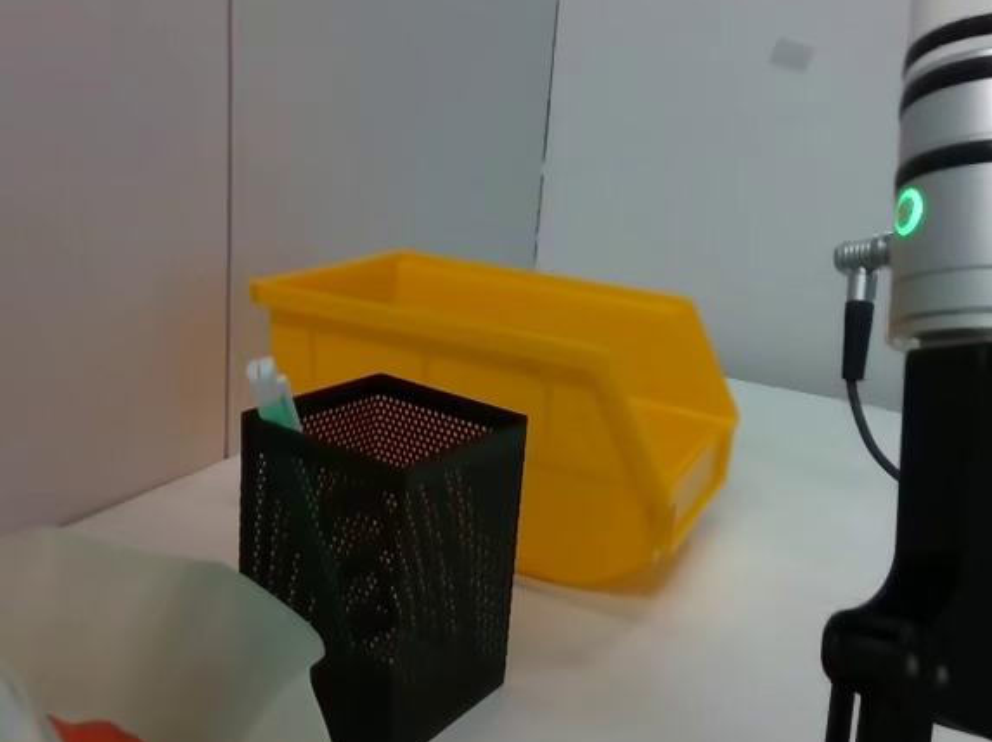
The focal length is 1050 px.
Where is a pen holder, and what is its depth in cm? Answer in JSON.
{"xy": [378, 523], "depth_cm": 33.4}
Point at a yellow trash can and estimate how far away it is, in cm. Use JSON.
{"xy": [610, 369], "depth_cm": 44.6}
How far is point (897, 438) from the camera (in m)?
0.764
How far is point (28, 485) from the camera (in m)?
0.488
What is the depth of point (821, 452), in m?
0.719
